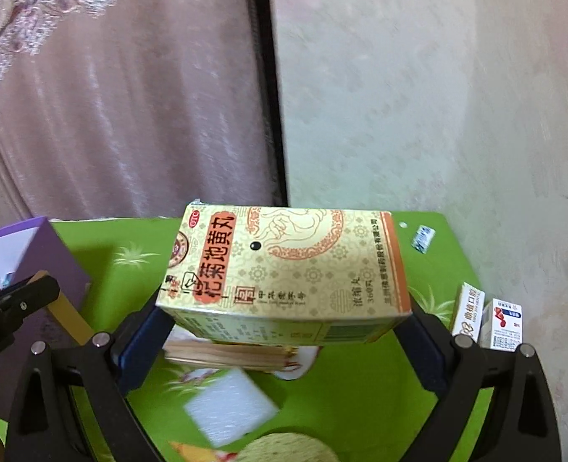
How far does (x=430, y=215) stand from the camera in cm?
32.6

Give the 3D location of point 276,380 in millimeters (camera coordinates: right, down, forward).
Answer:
(-6, 126, 192)

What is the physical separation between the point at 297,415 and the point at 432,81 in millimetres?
352

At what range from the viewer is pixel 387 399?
0.550 ft

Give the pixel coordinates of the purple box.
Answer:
[48, 255]

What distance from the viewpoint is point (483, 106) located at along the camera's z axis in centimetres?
20.9

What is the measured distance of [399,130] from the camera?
271 mm

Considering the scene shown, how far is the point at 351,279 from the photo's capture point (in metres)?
0.09

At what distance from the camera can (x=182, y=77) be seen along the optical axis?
1.394ft

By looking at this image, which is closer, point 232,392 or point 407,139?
point 232,392

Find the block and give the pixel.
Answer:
(65, 314)

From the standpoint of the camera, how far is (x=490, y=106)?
19.8 centimetres

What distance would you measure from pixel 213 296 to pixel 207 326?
20 mm

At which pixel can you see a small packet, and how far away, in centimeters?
[422,238], 28.4 centimeters

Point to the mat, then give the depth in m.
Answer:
(364, 394), 0.175 m

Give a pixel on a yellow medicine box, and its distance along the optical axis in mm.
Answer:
(288,272), 90 mm

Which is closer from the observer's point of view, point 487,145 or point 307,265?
point 307,265

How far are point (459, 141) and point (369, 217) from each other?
0.27 m

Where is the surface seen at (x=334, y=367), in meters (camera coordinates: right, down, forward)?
(0.043, 0.117, 0.197)

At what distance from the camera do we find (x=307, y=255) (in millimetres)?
93

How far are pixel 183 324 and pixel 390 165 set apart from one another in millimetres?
297

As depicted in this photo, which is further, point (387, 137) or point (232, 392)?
point (387, 137)
